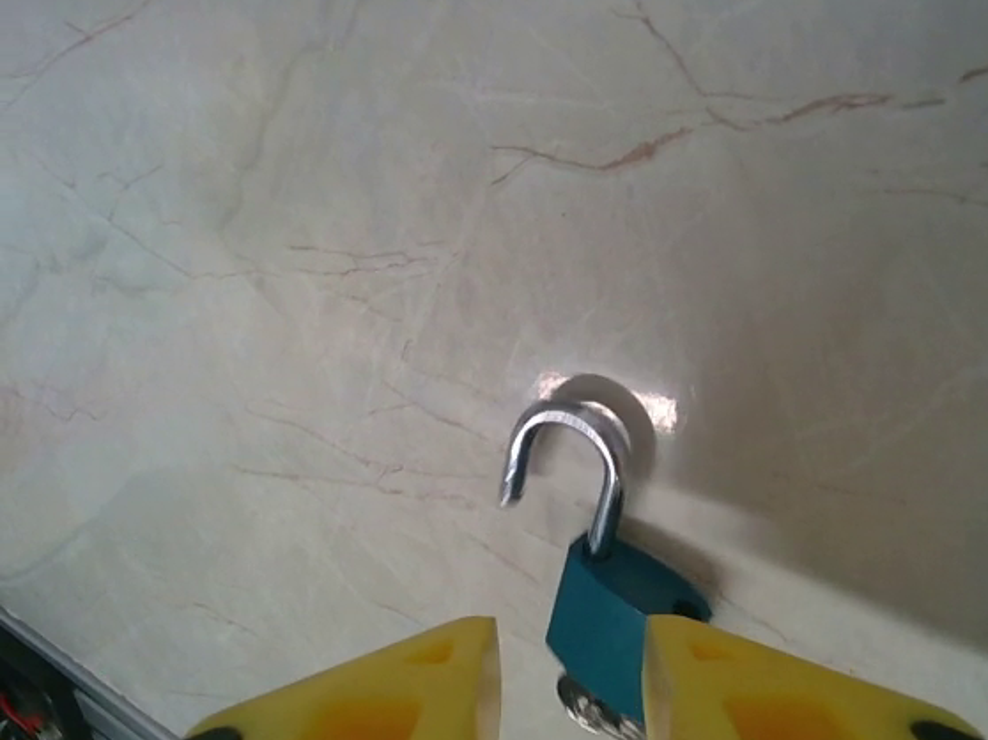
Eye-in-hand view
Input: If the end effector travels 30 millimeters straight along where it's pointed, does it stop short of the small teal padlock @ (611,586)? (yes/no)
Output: no
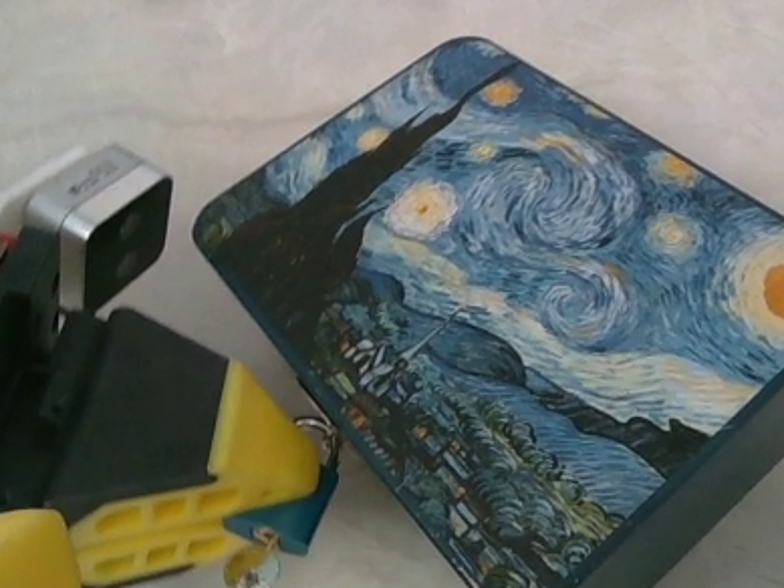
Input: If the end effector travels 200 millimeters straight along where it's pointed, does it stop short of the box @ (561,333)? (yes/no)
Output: no
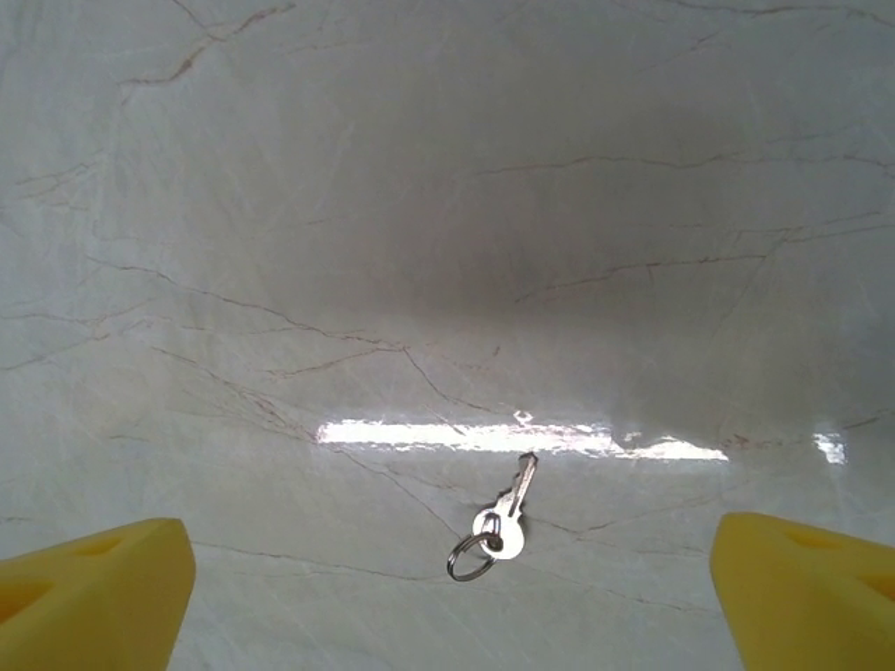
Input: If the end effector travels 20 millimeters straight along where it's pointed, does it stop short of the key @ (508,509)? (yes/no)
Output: yes
